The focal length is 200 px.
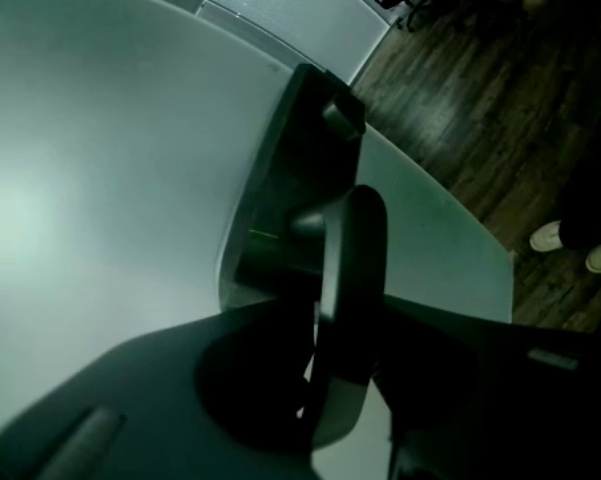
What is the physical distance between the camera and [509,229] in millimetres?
617

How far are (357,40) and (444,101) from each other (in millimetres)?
1961

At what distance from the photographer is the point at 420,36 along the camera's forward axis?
1172 mm

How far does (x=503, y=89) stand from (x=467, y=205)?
0.773 metres

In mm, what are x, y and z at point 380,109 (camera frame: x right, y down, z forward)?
(783, -1294, 1617)

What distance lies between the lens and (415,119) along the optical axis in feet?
3.964

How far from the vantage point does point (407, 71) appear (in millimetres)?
1329

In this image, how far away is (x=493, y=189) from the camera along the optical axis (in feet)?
2.269

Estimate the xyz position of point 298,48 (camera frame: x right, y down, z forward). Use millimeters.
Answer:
(-126, -2408, 1860)

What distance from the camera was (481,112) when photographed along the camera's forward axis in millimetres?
725

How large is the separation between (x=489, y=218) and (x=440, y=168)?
1.499 ft

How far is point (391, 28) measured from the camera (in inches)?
64.78

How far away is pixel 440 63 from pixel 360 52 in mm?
1555

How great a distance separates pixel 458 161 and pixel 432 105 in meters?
0.580

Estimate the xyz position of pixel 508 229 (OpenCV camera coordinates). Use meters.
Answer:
(0.923, 0.001, 0.623)

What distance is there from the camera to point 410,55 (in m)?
1.306

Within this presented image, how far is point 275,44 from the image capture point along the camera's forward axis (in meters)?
1.800

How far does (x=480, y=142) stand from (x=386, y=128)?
93.2 cm
